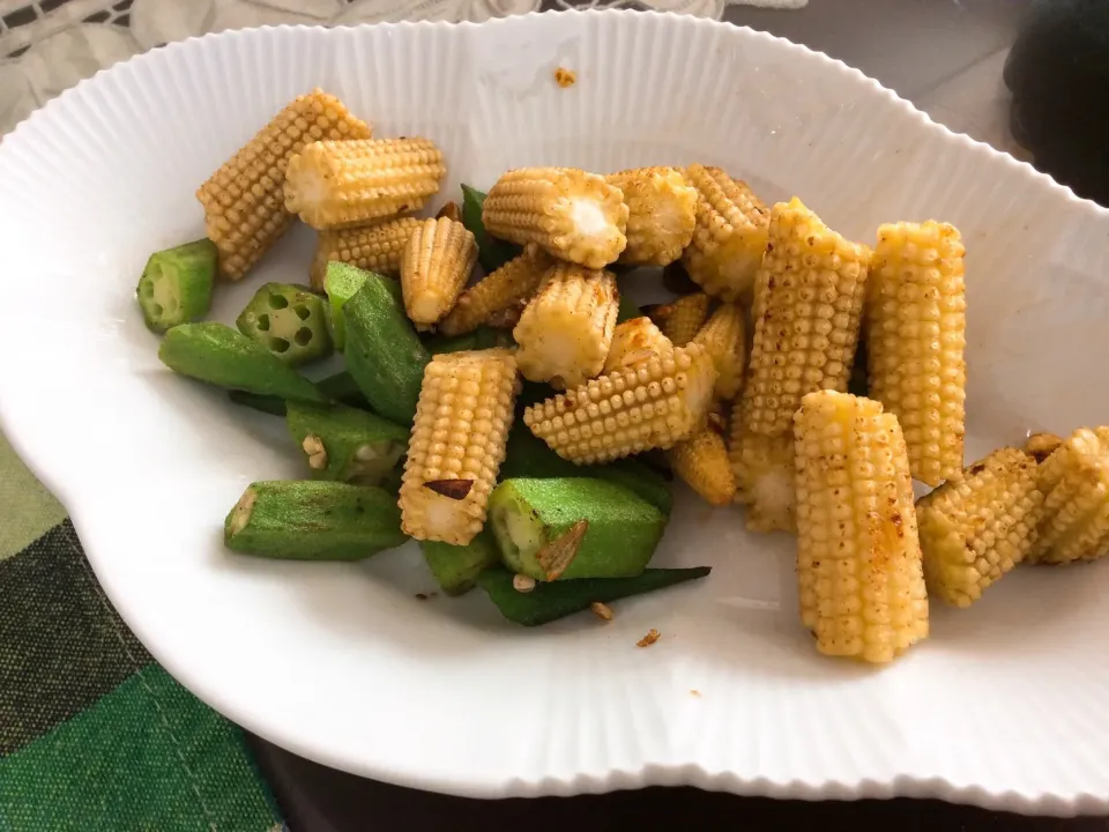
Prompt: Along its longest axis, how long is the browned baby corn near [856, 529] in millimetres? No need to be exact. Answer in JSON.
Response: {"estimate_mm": 42}

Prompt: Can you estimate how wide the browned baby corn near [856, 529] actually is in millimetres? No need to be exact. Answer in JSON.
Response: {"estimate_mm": 18}

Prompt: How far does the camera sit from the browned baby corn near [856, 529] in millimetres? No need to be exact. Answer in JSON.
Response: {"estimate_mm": 197}

